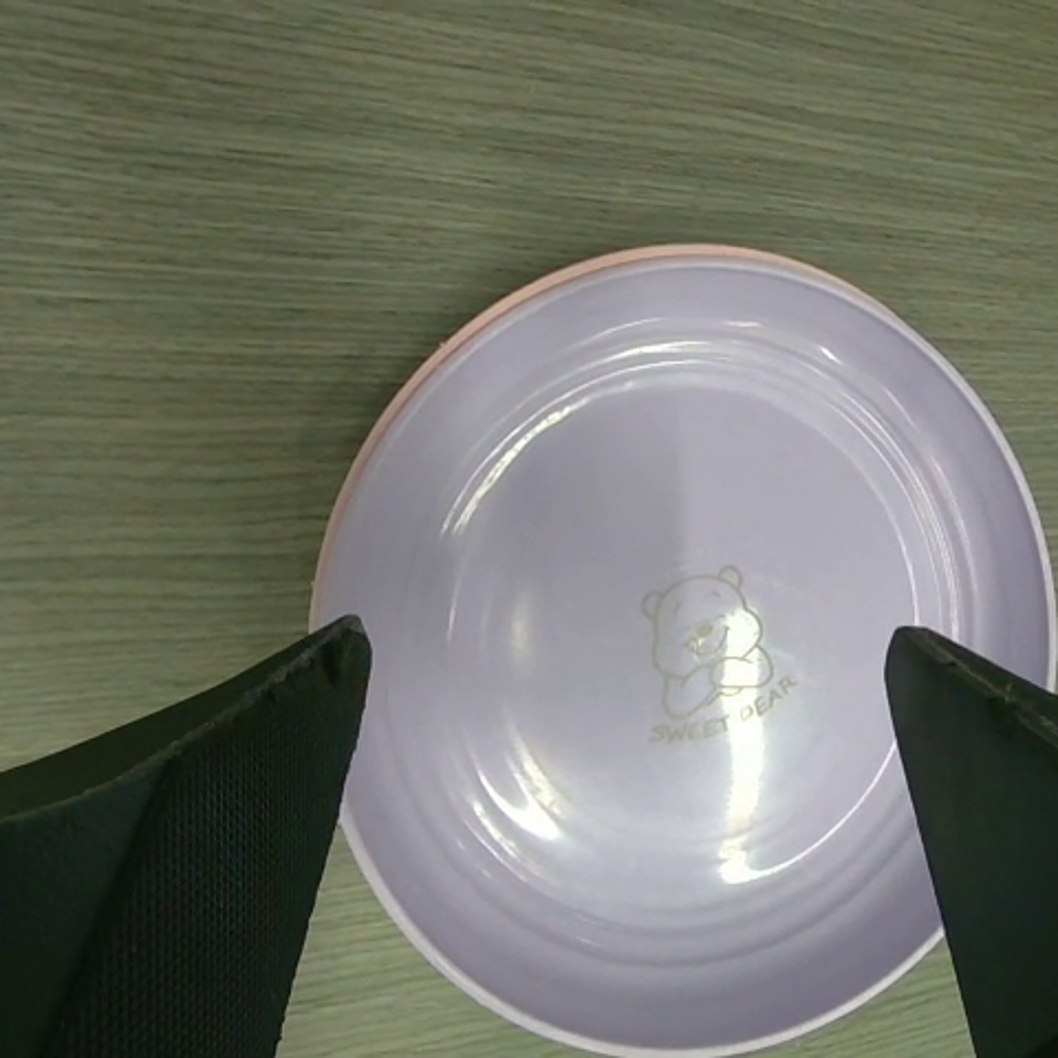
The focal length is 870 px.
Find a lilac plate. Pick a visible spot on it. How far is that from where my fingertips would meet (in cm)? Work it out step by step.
Where the fingertips would meet: pixel (635, 640), depth ≈ 14.9 cm
Lilac plate: pixel (640, 527), depth ≈ 23.4 cm
Ahead = object depth − fingertip depth = 23.4 − 14.9 = 8.5 cm
Right of the fingertips ≈ -0.1 cm
Down from the fingertips ≈ -2.0 cm
Total distance = √(ahead² + right² + down²) = √(8.5² + (-0.1)² + (-2.0)²) = 8.7 cm
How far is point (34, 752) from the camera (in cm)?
19.5
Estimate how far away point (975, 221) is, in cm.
27.3
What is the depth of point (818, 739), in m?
0.255
